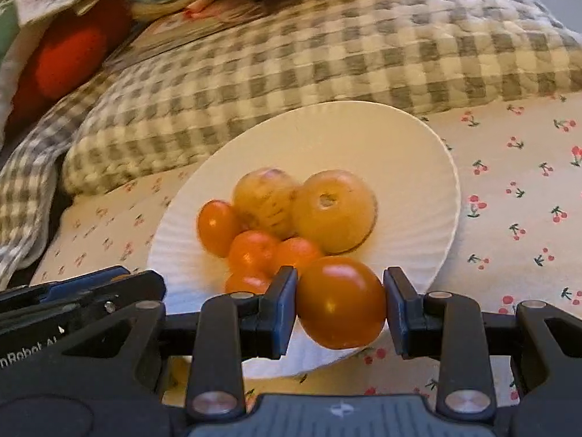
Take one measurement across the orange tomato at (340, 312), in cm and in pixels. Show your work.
Actual span ≈ 3.1 cm
Endpoints: (340, 256), (340, 349)
Apparent span = 349 - 256 = 93 px
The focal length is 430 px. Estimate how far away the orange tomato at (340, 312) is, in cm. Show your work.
Distance from the camera = focal length · actual span / apparent span = 430 · 3.1 / 93 = 14.3 cm
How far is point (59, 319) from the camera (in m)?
0.130
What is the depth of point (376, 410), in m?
0.056
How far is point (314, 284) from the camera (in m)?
0.135
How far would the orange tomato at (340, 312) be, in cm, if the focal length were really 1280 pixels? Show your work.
Distance from the camera = focal length · actual span / apparent span = 1280 · 3.1 / 93 = 42.7 cm
